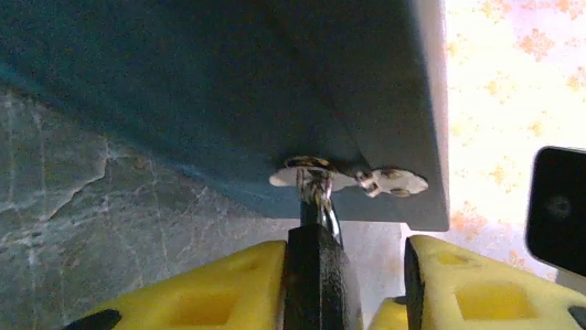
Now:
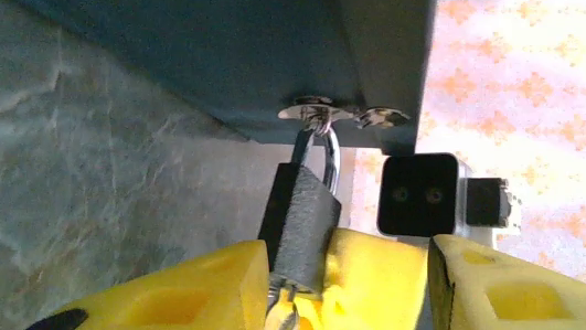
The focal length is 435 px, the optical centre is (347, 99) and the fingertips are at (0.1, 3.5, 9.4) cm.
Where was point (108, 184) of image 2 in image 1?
[160, 252]
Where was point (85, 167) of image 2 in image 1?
[137, 241]
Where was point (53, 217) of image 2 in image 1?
[112, 293]
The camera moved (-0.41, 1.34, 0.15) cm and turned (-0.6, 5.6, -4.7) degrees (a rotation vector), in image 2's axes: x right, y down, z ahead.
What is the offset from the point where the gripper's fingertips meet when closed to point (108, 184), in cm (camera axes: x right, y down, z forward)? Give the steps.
Same point in image 1: (160, 252)
Lens distortion: small
Corrected for the turn = (160, 252) rotated by (0.6, -5.6, 4.7) degrees = (95, 236)
Disparity in y = 236 - 184 = 52 px
Pixels from centre = 236 - 99 = 137 px
Depth = (focal length * move down - pixels from centre * move ahead) / disparity = (435 * 1.34 - 137 * 0.15) / 52 = (582.9 - 20.55) / 52 = 562.35 / 52 = 10.8 cm
Right of the camera = (x - centre x) * depth / focal length = (108 - 347) * 10.8 / 435 = -5.9 cm
Down from the camera = (y - centre y) * depth / focal length = (184 - 99) * 10.8 / 435 = 2.1 cm
From the fingertips = (right, down, depth) - fingertips = (-5.9, 2.1, 10.8) - (0.1, 3.5, 9.4) = (-6.0, -1.4, 1.4) cm
Between the fingers? no
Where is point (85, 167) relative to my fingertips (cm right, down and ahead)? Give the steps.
Same point in image 1: (137, 241)
Lens distortion: small
Corrected for the turn = (137, 241) rotated by (0.6, -5.6, 4.7) degrees = (71, 223)
Disparity in y = 223 - 167 = 56 px
Pixels from centre = 223 - 99 = 124 px
Depth = (focal length * move down - pixels from centre * move ahead) / disparity = (435 * 1.34 - 124 * 0.15) / 56 = (582.9 - 18.6) / 56 = 564.3 / 56 = 10.1 cm
Right of the camera = (x - centre x) * depth / focal length = (85 - 347) * 10.1 / 435 = -6.1 cm
Down from the camera = (y - centre y) * depth / focal length = (167 - 99) * 10.1 / 435 = 1.6 cm
From the fingertips = (right, down, depth) - fingertips = (-6.1, 1.6, 10.1) - (0.1, 3.5, 9.4) = (-6.2, -1.9, 0.7) cm
Between the fingers? no
